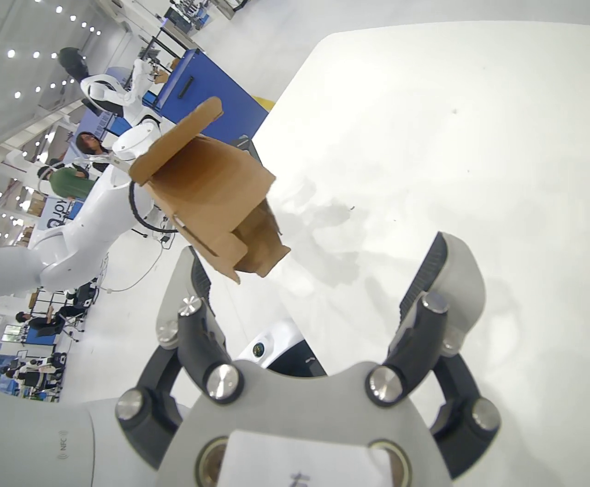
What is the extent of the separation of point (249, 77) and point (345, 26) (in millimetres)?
1530

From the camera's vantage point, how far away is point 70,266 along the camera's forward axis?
414 mm

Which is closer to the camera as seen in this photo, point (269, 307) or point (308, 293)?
point (308, 293)

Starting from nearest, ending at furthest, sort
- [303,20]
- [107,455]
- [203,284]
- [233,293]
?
[203,284]
[107,455]
[233,293]
[303,20]

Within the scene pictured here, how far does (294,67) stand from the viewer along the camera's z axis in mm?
2219

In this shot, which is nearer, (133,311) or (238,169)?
(238,169)

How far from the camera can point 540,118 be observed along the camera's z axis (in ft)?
0.83

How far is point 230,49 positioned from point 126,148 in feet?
16.79

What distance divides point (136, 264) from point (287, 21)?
4.00 m

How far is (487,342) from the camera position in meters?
0.22

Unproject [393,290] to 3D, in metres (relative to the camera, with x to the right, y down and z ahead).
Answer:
(0.121, 0.075, 0.294)

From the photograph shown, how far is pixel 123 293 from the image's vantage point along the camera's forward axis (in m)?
3.14

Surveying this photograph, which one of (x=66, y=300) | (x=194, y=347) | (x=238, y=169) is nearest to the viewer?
(x=194, y=347)

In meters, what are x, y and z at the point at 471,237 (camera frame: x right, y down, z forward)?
(0.200, 0.004, 0.261)

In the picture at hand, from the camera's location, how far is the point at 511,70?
0.952ft

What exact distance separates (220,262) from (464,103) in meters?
0.40

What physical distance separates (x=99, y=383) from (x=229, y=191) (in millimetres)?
4145

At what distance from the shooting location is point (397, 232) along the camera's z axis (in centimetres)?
31.6

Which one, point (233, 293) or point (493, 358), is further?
point (233, 293)

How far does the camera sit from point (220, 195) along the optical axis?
0.17 meters

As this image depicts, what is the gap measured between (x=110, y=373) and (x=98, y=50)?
6629mm

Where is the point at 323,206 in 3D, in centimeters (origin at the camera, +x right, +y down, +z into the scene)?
(4.2, -5.2, 41.7)

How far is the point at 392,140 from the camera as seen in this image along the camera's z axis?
374 millimetres
